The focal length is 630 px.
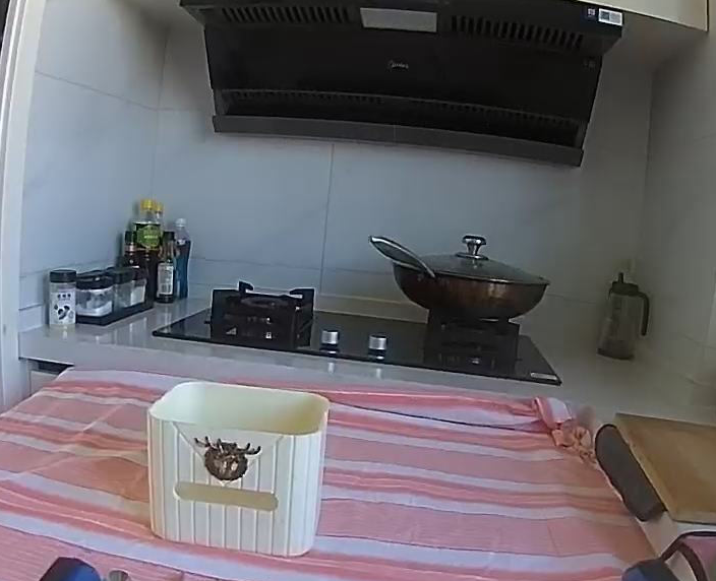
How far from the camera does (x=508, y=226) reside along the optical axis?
151.6 cm

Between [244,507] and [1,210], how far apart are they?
77.9cm

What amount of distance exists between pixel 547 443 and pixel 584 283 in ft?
2.339

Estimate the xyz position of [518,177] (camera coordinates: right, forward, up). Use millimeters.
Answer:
(393, 1501, 287)

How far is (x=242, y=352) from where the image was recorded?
3.496 feet

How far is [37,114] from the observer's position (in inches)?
41.34

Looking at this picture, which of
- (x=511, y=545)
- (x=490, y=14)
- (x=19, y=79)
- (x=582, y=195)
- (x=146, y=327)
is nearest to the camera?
(x=511, y=545)

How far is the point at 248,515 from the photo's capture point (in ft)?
1.758

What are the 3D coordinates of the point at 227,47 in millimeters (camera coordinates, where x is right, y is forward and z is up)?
(-296, 1350, 569)

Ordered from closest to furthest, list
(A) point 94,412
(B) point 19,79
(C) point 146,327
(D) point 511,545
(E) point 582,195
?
(D) point 511,545 → (A) point 94,412 → (B) point 19,79 → (C) point 146,327 → (E) point 582,195

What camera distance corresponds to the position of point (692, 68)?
3.761 feet

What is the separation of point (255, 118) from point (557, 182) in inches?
29.54

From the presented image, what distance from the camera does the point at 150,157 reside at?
1.572 metres

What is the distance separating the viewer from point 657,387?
1.115m

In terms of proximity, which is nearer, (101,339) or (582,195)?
(101,339)

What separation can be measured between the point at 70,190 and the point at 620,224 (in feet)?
4.212

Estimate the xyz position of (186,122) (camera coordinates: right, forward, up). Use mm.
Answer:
(-449, 1579, 455)

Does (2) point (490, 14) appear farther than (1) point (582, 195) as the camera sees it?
No

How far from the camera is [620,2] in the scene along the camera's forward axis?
3.494 feet

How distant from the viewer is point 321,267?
1.583 m

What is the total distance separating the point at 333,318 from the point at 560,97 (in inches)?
28.81

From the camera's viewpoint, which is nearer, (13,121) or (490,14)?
(13,121)

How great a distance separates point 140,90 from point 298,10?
496mm
